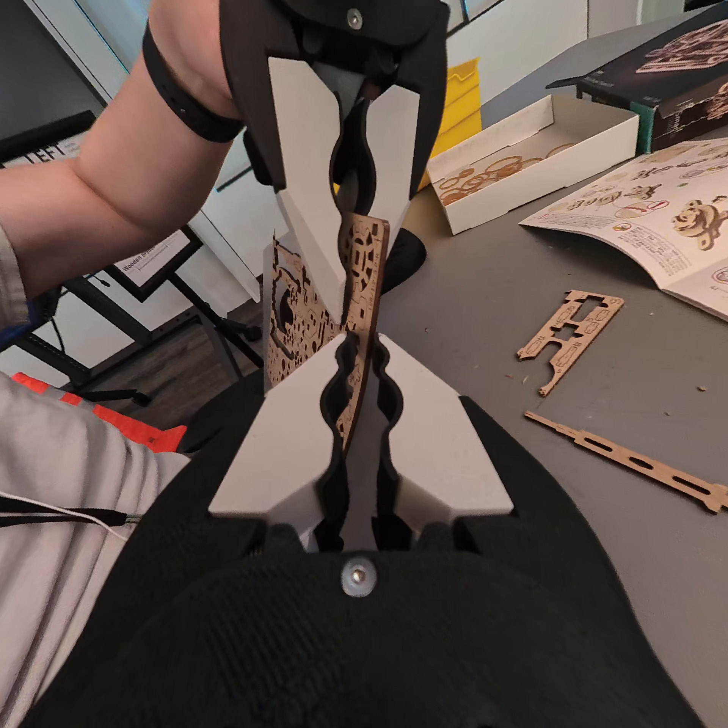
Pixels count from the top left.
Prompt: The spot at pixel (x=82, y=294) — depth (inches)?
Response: approx. 51.9 inches

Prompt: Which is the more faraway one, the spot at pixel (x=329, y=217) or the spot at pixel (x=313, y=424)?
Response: the spot at pixel (x=329, y=217)

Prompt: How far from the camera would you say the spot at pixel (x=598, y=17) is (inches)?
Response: approx. 91.5 inches

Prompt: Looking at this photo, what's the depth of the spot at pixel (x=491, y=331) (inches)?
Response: approx. 8.7 inches

